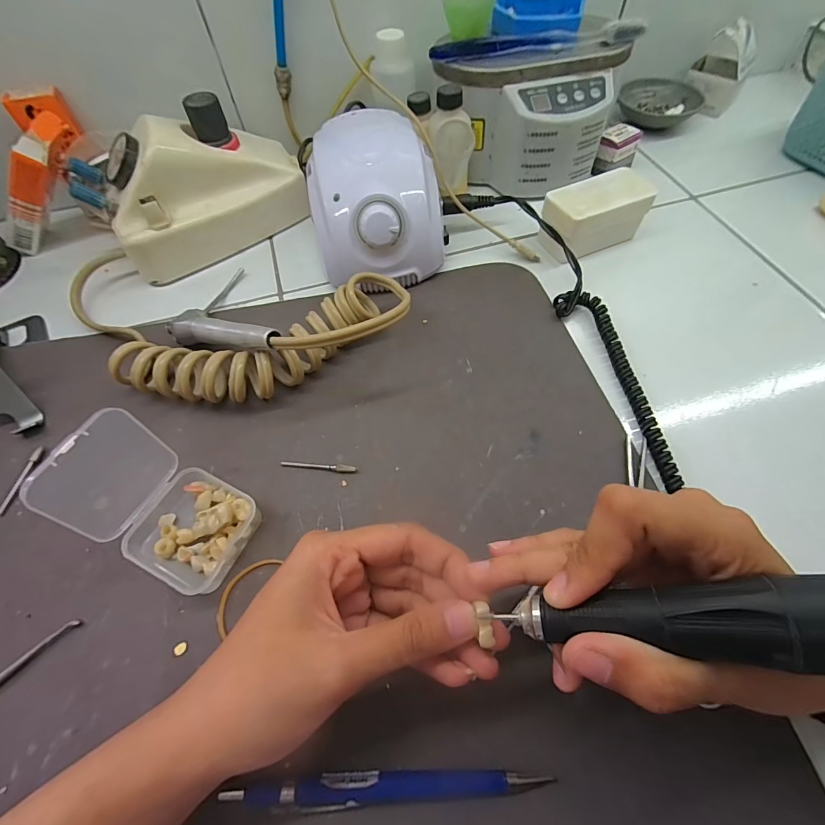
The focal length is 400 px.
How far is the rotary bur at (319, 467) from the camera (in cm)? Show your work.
Edges: (280, 463), (357, 470)
Real span ≈ 4.9 cm
Span in the image = √((357 - 280)² + (470 - 463)²) = 77 px
Depth = focal length × real span / span in the image = 400 × 4.9 / 77 = 25.5 cm
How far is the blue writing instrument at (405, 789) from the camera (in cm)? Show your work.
Edges: (219, 801), (526, 776)
Real span ≈ 13.2 cm
Span in the image = √((526 - 219)² + (801 - 776)²) = 308 px
Depth = focal length × real span / span in the image = 400 × 13.2 / 308 = 17.1 cm
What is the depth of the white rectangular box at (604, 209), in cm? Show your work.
Edges: (538, 234), (656, 192)
Real span ≈ 10.6 cm
Span in the image = √((656 - 538)² + (234 - 192)²) = 125 px
Depth = focal length × real span / span in the image = 400 × 10.6 / 125 = 33.9 cm
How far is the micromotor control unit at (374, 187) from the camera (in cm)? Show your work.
Edges: (376, 108), (377, 274)
Real span ≈ 13.5 cm
Span in the image = √((377 - 376)² + (274 - 108)²) = 166 px
Depth = focal length × real span / span in the image = 400 × 13.5 / 166 = 32.5 cm
